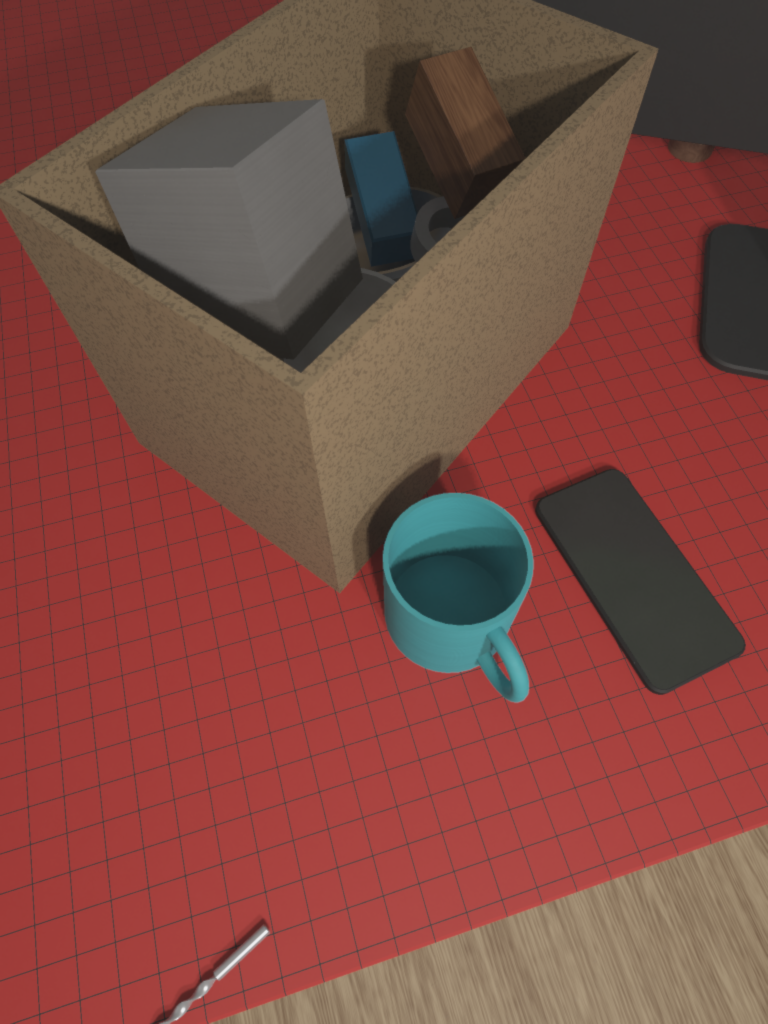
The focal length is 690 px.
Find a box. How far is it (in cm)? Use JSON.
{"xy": [242, 217], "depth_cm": 31.5}
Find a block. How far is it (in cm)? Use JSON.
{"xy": [381, 196], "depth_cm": 46.1}
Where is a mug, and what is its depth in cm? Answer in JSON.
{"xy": [458, 584], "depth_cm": 46.5}
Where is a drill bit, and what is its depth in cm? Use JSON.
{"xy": [220, 972], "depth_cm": 36.3}
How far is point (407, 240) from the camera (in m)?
0.461
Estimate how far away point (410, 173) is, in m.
0.552
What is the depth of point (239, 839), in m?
0.398
